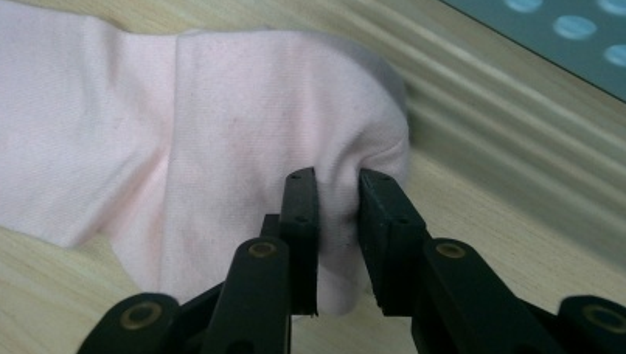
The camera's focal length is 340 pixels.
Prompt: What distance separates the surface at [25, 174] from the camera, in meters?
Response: Maybe 0.125m.

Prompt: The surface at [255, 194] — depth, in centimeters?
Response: Approximately 9.4cm.

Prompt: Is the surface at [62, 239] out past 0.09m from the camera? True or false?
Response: true

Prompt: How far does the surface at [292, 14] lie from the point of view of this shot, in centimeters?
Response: Approximately 11.6cm.

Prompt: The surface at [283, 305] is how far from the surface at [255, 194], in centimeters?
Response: Around 4.4cm.

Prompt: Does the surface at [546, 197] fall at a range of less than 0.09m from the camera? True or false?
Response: false

